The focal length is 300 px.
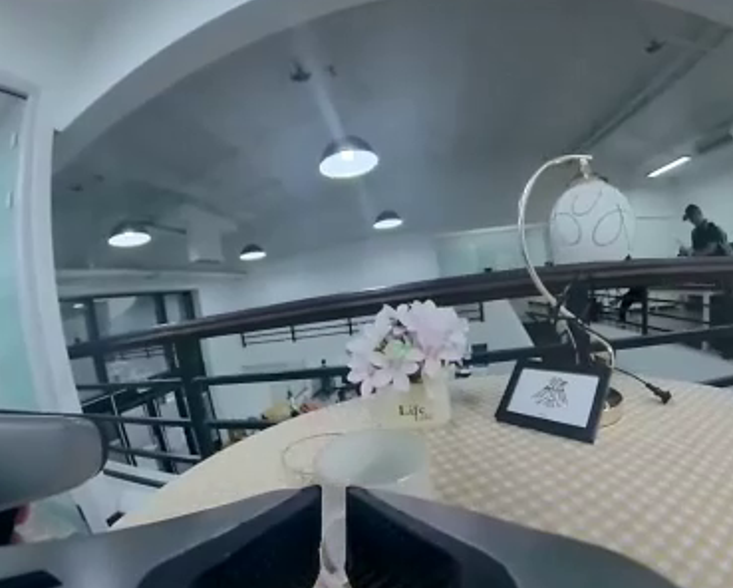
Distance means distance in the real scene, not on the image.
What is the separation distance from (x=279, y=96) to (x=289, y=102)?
0.443ft

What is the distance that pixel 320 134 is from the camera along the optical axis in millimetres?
3377

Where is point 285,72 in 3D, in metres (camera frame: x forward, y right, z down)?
(2.380, -0.666, -1.998)

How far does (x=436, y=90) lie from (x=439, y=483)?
11.774ft

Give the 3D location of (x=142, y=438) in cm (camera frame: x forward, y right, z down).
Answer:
(334.6, -328.4, 202.2)

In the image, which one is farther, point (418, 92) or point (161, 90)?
point (418, 92)

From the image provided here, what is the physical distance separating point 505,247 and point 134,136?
574.2 cm

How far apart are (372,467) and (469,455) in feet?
0.676

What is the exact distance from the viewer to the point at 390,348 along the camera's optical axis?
0.388 meters

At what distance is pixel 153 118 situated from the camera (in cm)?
241.2

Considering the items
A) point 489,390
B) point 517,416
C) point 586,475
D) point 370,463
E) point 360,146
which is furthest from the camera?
point 360,146

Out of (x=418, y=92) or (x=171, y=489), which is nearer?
(x=171, y=489)

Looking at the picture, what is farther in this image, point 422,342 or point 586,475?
point 422,342

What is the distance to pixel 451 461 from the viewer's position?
0.327 metres

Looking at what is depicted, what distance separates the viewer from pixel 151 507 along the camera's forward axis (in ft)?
0.813

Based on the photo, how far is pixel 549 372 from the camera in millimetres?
421

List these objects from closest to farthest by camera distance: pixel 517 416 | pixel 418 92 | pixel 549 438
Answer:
1. pixel 549 438
2. pixel 517 416
3. pixel 418 92

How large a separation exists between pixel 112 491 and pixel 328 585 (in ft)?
5.784

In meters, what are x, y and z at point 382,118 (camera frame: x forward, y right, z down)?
(3.289, 0.207, -2.007)

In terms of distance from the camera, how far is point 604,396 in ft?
1.106

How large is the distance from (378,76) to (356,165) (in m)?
1.006

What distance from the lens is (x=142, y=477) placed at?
1.147 meters

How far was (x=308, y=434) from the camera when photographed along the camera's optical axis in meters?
0.446
